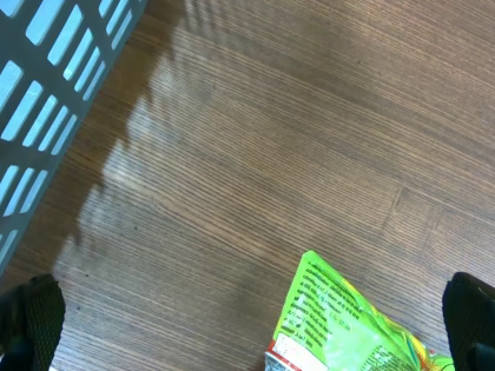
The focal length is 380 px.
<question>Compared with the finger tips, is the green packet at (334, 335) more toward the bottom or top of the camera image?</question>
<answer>Bottom.</answer>
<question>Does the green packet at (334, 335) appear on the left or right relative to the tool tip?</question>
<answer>Right.</answer>
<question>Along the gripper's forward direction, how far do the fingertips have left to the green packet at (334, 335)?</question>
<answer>0.104 m.</answer>
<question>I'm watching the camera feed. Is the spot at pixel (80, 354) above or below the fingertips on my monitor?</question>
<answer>Below.</answer>
